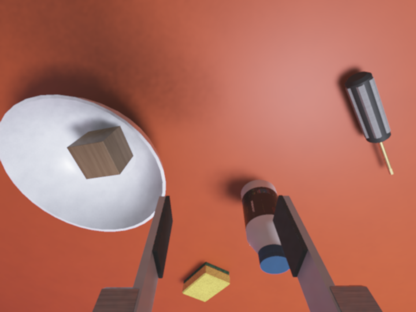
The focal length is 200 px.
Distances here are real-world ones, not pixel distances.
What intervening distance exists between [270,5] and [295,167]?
181mm

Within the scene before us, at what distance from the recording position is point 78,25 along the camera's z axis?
7.71 inches

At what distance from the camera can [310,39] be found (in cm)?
19.2

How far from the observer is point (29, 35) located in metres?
0.20

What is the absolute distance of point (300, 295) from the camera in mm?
423

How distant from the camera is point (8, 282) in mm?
461

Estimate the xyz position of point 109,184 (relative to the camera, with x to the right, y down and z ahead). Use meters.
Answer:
(-0.139, 0.040, 0.286)

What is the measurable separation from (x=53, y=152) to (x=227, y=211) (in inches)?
9.67

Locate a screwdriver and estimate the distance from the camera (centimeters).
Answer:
(369,111), 20.0 centimeters

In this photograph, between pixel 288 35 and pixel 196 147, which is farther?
pixel 196 147

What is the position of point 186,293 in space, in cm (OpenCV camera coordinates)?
(-4.3, 27.0, 39.7)

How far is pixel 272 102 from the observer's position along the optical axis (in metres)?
0.22

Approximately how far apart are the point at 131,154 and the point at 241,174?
146 millimetres

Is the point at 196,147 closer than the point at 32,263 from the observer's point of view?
Yes

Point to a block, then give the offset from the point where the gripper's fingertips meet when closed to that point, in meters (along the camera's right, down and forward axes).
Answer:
(102, 152), offset (-0.120, -0.035, 0.088)

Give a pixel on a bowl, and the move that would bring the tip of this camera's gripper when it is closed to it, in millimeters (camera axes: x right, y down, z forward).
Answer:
(59, 177), offset (-202, -4, 140)

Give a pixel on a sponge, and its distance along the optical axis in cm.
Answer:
(206, 282), 37.2 cm

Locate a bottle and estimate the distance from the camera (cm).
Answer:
[263,226], 21.4 cm

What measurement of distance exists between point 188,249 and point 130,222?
0.489ft

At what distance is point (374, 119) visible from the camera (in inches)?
8.02

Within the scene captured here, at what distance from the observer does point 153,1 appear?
183mm

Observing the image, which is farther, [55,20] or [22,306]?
[22,306]
